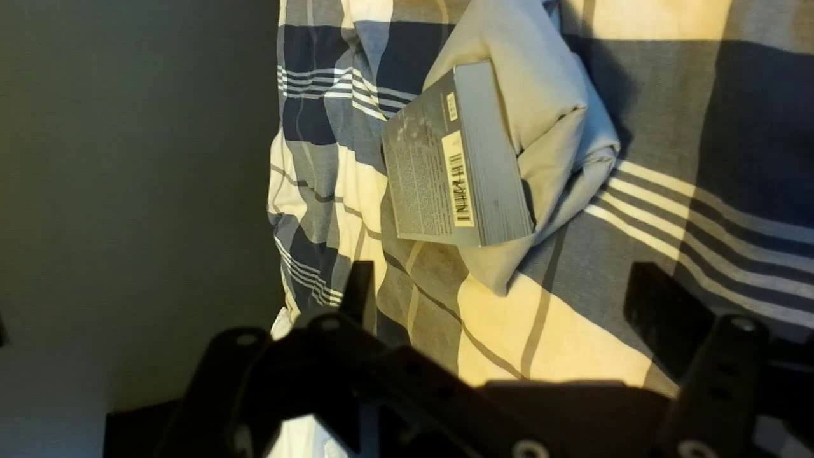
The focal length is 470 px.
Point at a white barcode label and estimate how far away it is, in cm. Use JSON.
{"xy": [450, 142], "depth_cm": 28.5}
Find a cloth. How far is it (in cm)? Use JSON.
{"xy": [563, 138], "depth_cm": 23.3}
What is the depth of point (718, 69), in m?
0.193
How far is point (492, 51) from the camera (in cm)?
26.6
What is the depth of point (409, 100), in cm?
42.5
